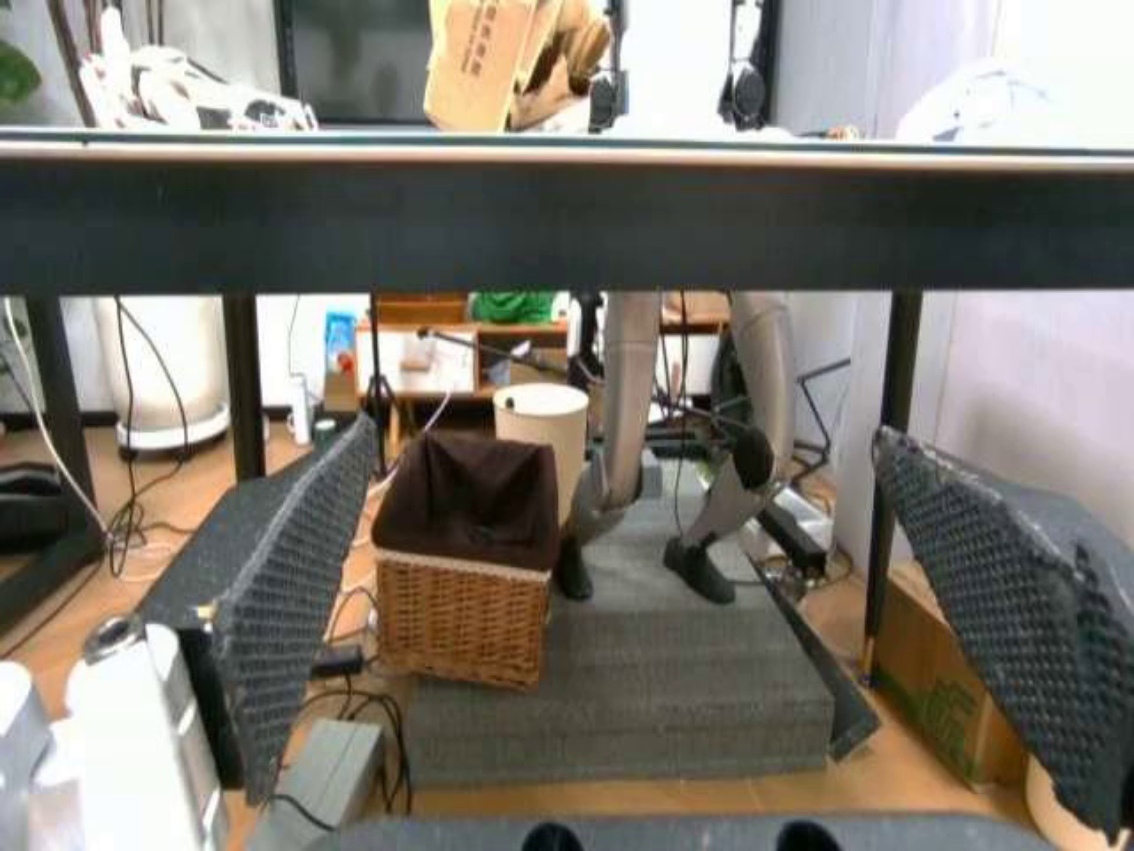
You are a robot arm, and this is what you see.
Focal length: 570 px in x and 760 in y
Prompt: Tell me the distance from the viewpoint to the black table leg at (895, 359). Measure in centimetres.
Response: roughly 102.3 centimetres

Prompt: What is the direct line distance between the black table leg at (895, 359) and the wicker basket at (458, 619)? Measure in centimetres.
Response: roughly 85.6 centimetres

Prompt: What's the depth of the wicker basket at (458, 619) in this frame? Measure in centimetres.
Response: roughly 100.8 centimetres

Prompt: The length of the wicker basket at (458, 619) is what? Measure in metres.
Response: roughly 0.285 metres

